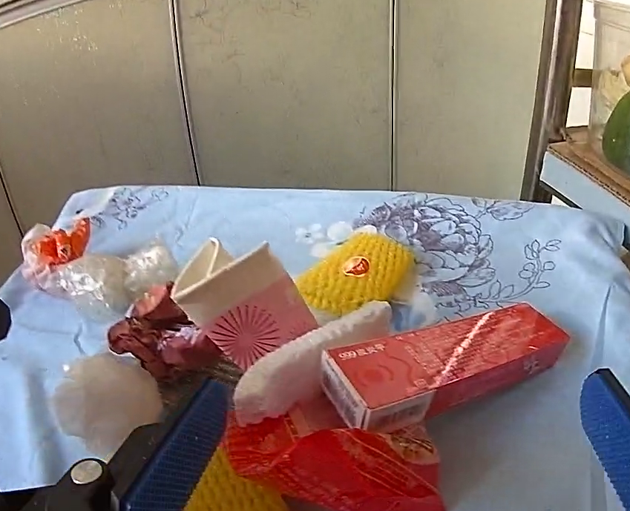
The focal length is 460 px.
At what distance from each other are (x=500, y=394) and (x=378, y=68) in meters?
0.731

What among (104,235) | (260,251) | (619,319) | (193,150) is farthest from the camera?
(193,150)

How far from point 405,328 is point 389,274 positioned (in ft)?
0.132

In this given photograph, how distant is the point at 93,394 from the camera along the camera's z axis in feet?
0.623

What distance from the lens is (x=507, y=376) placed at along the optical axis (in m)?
0.215

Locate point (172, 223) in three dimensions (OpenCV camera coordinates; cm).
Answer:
(-13.2, -2.8, 40.7)

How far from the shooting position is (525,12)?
806 mm

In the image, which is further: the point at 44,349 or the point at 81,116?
the point at 81,116

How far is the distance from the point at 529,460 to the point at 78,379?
8.75 inches

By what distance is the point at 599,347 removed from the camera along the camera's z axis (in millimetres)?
239

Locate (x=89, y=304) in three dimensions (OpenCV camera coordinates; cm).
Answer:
(-15.9, 3.4, 29.1)

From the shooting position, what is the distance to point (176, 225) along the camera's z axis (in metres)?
0.405

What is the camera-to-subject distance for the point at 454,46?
823mm

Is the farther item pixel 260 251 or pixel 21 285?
pixel 21 285

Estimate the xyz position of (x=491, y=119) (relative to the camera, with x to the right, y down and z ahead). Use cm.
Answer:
(38.8, -31.0, 93.8)

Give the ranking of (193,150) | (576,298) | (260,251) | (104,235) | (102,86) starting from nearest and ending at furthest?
(260,251) < (576,298) < (104,235) < (102,86) < (193,150)

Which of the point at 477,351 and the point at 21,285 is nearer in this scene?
the point at 477,351

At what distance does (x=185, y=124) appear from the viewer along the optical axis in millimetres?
785

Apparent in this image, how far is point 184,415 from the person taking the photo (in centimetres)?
9.6

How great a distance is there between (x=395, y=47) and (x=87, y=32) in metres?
0.570

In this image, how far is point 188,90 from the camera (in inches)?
29.62

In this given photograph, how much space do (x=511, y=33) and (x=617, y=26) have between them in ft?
2.002

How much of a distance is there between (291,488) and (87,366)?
0.381 ft
